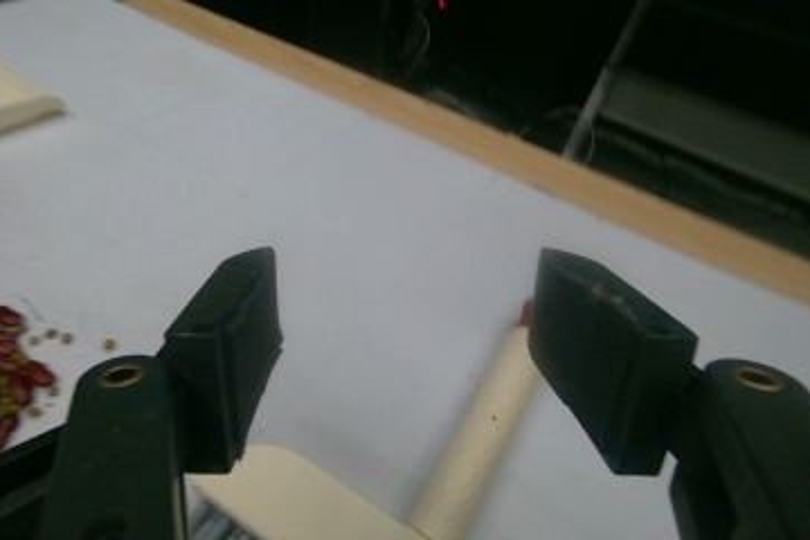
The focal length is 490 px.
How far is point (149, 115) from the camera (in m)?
0.38
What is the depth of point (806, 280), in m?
0.36
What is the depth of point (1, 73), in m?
0.39
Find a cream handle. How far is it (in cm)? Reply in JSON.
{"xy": [444, 509], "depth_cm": 19.6}
